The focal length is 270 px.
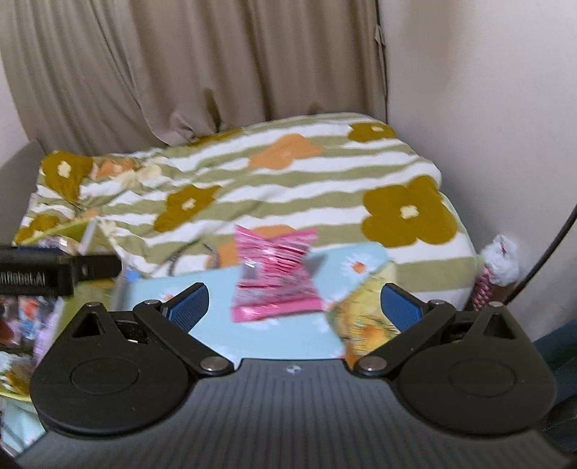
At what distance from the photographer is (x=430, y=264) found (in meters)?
0.552

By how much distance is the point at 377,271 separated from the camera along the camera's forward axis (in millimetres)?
274

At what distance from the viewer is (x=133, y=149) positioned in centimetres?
132.7

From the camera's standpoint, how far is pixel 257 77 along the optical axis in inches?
46.59

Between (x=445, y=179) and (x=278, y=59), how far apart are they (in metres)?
0.945

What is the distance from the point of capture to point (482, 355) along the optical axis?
5.0 cm

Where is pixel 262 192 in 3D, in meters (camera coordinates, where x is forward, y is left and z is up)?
(0.818, 0.091, 0.098)

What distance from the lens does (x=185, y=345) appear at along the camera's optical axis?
65mm

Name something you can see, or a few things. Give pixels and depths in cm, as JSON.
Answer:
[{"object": "yellow snack bag", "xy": [364, 318], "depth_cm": 24.7}]

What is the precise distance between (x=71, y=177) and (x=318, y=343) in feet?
4.134

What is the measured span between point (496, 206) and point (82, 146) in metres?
2.011

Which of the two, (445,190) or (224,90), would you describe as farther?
(224,90)

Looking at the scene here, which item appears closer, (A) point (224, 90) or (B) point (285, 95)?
(A) point (224, 90)

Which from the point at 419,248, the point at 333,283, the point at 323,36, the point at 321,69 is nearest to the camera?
the point at 333,283

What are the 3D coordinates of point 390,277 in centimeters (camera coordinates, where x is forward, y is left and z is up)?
(26.4, -10.1, -5.5)

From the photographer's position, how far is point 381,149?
0.916 meters

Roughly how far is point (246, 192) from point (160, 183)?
16.71 inches

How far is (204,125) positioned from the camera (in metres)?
1.238
